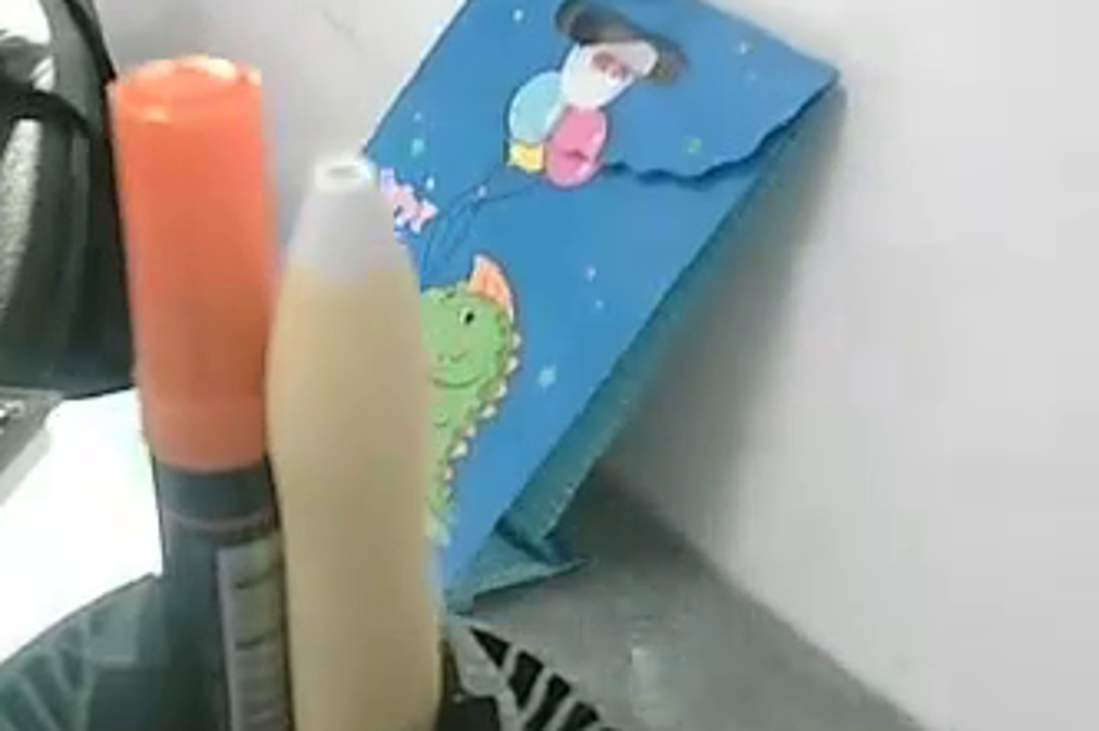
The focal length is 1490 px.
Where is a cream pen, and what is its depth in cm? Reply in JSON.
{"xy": [349, 391], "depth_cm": 10.6}
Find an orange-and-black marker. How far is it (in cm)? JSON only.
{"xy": [187, 117], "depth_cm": 10.3}
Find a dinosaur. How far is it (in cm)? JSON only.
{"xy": [475, 348], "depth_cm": 61.8}
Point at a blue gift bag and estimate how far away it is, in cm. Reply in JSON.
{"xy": [571, 153], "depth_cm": 60.8}
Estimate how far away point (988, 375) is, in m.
0.530
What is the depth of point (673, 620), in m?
0.605
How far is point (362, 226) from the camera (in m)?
0.103
